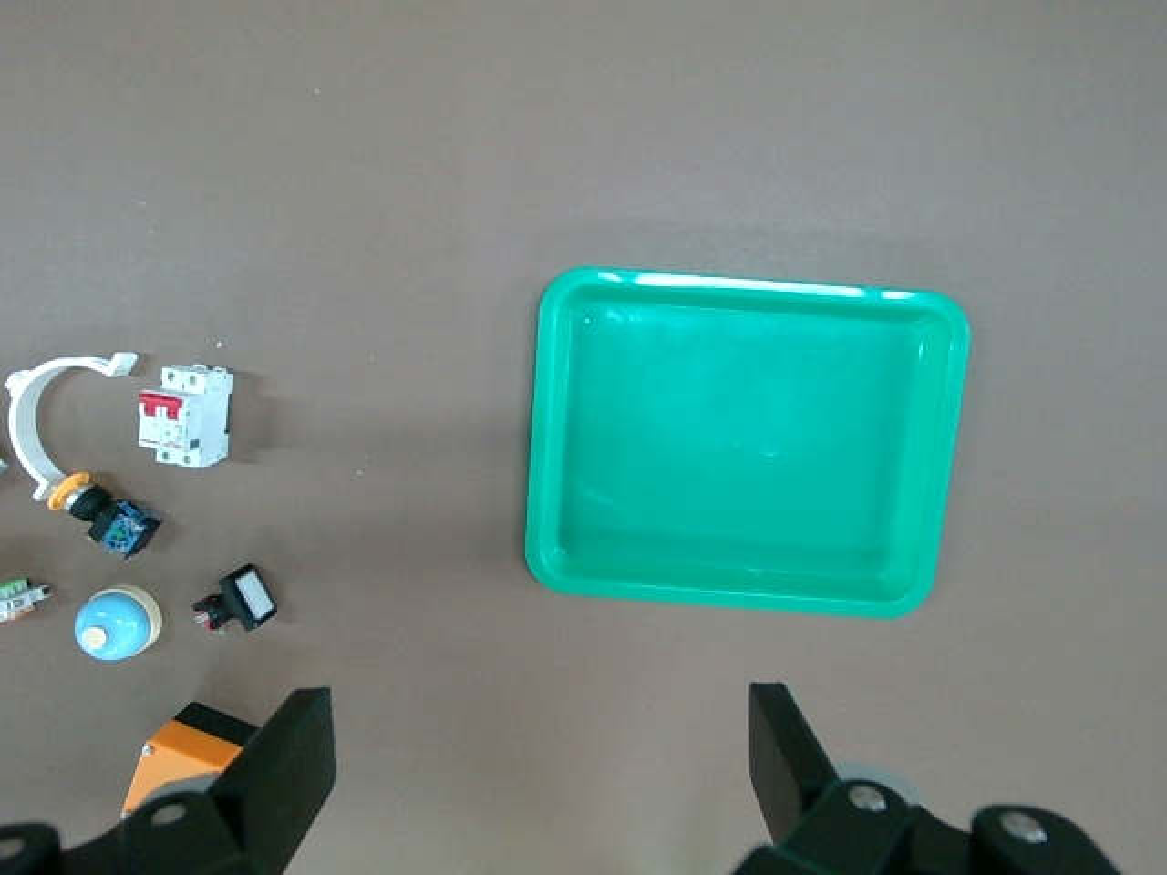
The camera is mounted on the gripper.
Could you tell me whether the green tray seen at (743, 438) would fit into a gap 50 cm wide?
yes
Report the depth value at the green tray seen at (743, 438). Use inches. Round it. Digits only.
23
